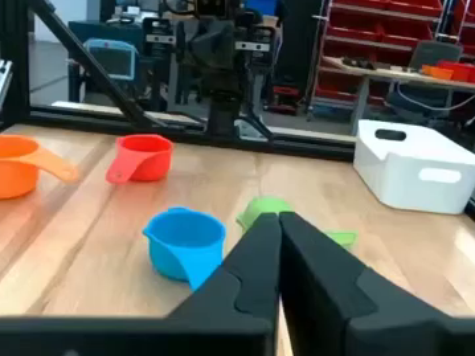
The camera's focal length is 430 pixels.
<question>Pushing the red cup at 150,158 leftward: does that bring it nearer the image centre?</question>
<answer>no</answer>
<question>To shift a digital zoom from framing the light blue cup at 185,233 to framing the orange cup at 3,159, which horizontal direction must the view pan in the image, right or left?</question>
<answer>left</answer>
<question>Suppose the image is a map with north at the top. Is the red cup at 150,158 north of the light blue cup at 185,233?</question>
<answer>yes</answer>
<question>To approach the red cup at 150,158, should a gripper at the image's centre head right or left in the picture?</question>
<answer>left</answer>
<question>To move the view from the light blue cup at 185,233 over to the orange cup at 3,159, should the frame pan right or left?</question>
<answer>left</answer>
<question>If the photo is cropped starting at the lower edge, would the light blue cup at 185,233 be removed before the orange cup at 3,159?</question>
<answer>yes</answer>
